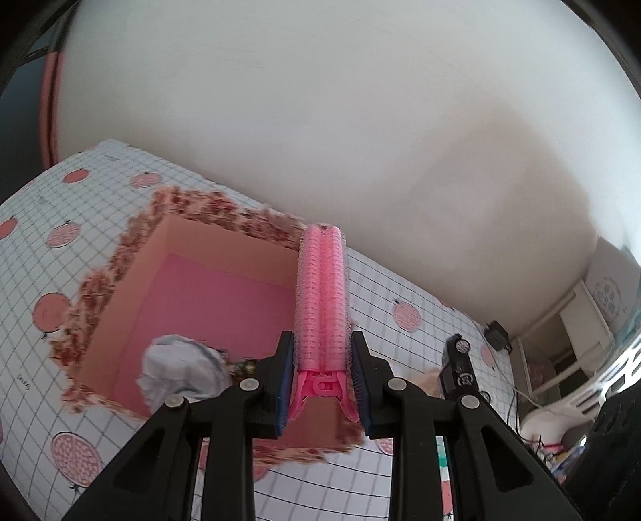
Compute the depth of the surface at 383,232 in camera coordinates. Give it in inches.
20.3 in

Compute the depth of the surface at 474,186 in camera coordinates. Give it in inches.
15.5 in

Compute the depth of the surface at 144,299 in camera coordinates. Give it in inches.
9.8 in

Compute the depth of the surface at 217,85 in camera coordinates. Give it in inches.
15.1 in

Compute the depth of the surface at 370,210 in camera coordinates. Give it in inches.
19.4 in

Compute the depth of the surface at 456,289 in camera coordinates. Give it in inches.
21.6 in

